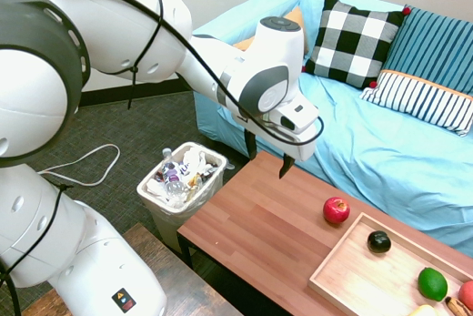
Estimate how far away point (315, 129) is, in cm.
69.6
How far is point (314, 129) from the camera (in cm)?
69.4
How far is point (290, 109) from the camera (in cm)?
66.7
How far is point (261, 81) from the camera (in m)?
0.554
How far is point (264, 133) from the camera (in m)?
0.761
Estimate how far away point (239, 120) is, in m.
0.798
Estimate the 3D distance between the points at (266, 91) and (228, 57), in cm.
8.4
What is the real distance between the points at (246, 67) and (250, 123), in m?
0.225
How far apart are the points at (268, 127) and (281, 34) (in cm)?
21.2
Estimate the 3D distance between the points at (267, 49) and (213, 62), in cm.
9.0
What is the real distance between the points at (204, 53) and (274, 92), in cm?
13.3
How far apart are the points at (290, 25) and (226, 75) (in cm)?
13.2
